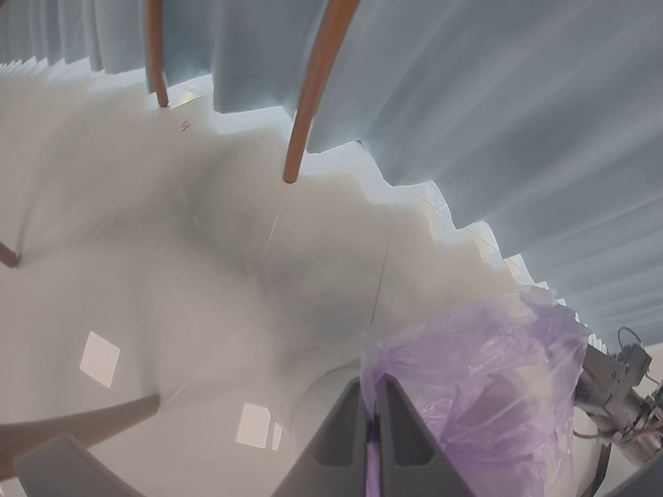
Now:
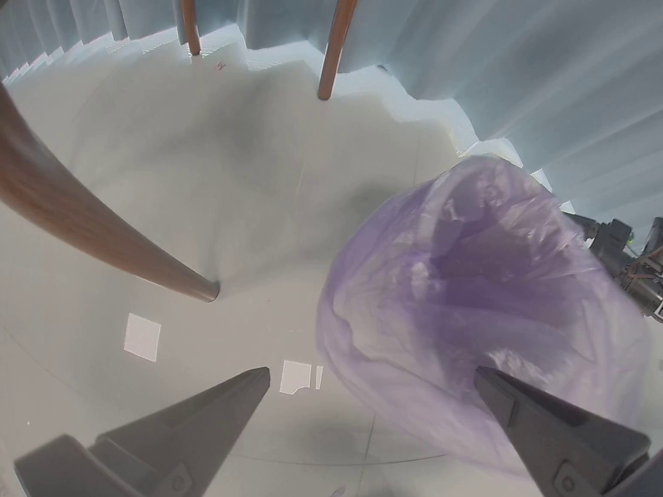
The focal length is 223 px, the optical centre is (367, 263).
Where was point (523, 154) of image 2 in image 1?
[500, 238]
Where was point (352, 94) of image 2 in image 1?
[321, 175]
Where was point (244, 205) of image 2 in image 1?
[187, 310]
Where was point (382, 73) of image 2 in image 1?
[359, 150]
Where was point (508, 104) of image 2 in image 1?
[493, 195]
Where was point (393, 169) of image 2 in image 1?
[359, 268]
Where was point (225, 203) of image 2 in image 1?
[168, 305]
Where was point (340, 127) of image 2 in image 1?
[305, 215]
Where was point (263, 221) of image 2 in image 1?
[207, 331]
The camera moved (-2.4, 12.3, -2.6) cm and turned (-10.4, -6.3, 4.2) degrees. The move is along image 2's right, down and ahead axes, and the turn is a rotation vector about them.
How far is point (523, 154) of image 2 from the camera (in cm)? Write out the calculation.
Match in image 1: (500, 238)
Lens distortion: too large to triangulate
Estimated depth ≈ 54.3 cm
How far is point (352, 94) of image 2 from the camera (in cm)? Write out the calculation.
Match in image 1: (321, 175)
Lens distortion: too large to triangulate
Estimated depth ≈ 42.3 cm
